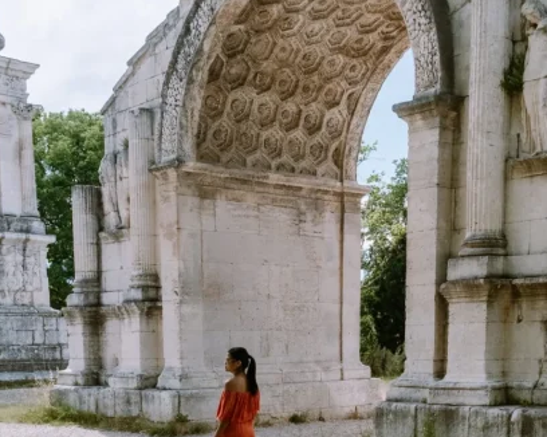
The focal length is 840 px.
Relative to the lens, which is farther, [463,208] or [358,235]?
[358,235]

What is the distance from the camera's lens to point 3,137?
67.8ft

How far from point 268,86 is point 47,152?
2099cm

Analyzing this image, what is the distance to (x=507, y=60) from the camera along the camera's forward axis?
7699mm

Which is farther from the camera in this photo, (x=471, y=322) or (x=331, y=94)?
(x=331, y=94)

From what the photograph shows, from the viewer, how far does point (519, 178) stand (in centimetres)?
766

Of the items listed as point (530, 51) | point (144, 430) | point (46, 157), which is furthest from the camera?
point (46, 157)

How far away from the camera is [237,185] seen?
1171 centimetres

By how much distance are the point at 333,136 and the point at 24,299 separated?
1102 cm

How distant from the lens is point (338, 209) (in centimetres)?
1276

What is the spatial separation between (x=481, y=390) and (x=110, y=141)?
23.5 feet

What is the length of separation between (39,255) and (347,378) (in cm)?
1088

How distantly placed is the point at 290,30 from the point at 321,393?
203 inches

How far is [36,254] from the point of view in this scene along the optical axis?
2089 centimetres

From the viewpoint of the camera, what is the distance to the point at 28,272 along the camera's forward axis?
20716mm

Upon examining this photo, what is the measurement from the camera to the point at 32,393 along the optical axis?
16.4 meters

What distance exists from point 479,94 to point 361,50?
4.36 m

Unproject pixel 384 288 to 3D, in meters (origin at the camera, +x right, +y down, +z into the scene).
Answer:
(2.97, 1.88, 22.60)

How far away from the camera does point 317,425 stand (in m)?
11.5

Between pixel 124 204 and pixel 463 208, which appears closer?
pixel 463 208

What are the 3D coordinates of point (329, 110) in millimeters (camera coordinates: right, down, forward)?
(824, -1598, 12348)

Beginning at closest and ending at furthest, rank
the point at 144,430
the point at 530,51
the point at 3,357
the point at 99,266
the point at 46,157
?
the point at 530,51 < the point at 144,430 < the point at 99,266 < the point at 3,357 < the point at 46,157

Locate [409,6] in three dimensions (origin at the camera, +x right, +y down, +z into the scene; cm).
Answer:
(139, -218, 846)
